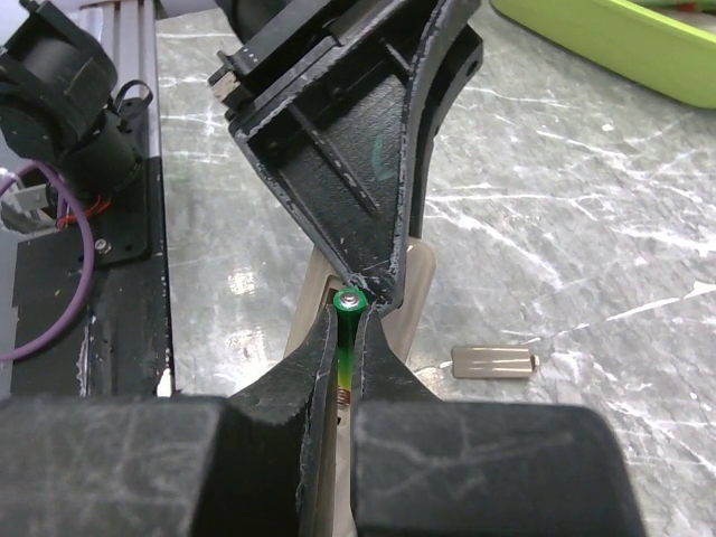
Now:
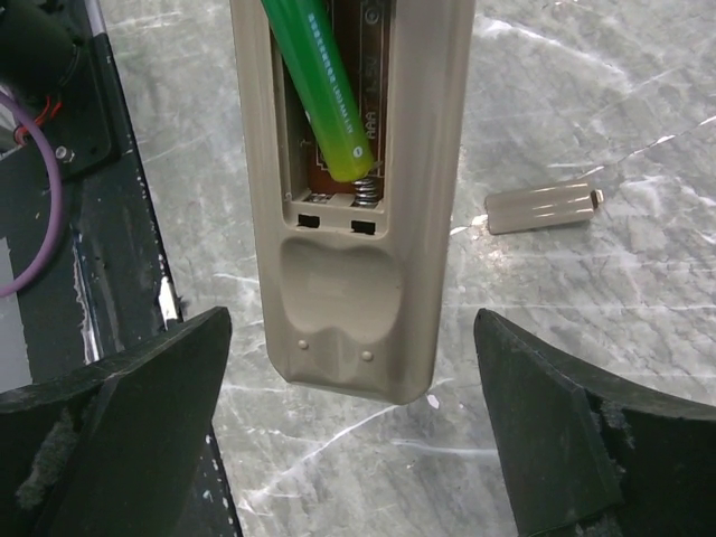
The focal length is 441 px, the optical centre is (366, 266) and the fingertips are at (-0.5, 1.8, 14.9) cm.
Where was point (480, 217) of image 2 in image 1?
[447, 362]
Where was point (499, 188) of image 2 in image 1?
[463, 342]
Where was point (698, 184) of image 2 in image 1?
[604, 363]
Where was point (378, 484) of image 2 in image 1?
out of view
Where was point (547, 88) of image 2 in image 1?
[503, 273]
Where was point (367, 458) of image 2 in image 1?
out of view
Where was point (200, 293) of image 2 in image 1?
[199, 389]
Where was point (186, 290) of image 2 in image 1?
[186, 384]
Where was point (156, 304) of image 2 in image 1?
[153, 393]
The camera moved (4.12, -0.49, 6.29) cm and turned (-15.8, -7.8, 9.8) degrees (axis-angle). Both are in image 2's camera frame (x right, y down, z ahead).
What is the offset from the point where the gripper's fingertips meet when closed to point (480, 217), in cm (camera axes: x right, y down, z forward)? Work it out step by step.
Match in image 1: (447, 362)
Lens distortion: small
Without the rotation = (447, 362) rotated by (15.8, 7.8, -9.8) degrees = (514, 220)
Shift in x = 514 − 480 = 34 px
Pixels from centre = 514 − 366 = 148 px
Depth = (focal length × move right − pixels from centre × move ahead) / shift = (441 × 4.12 − 148 × 6.29) / 34 = (1816.92 − 930.92) / 34 = 886 / 34 = 26.1 cm
Right of the camera = (x − centre x) × depth / focal length = (480 − 366) × 26.1 / 441 = 6.7 cm
Down from the camera = (y − centre y) × depth / focal length = (217 − 266) × 26.1 / 441 = -2.9 cm
From the fingertips = (right, down, depth) − fingertips = (6.7, -2.9, 26.1) − (-0.5, 1.8, 14.9) = (7.2, -4.7, 11.2) cm
Between the fingers? no
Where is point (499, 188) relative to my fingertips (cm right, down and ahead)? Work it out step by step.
Match in image 1: (463, 342)
Lens distortion: small
Without the rotation = (463, 342) rotated by (15.8, 7.8, -9.8) degrees = (529, 197)
Shift in x = 529 − 499 = 30 px
Pixels from centre = 529 − 366 = 163 px
Depth = (focal length × move right − pixels from centre × move ahead) / shift = (441 × 4.12 − 163 × 6.29) / 30 = (1816.92 − 1025.27) / 30 = 791.65 / 30 = 26.4 cm
Right of the camera = (x − centre x) × depth / focal length = (499 − 366) × 26.4 / 441 = 8.0 cm
Down from the camera = (y − centre y) × depth / focal length = (188 − 266) × 26.4 / 441 = -4.7 cm
From the fingertips = (right, down, depth) − fingertips = (8.0, -4.7, 26.4) − (-0.5, 1.8, 14.9) = (8.5, -6.5, 11.5) cm
Between the fingers? no
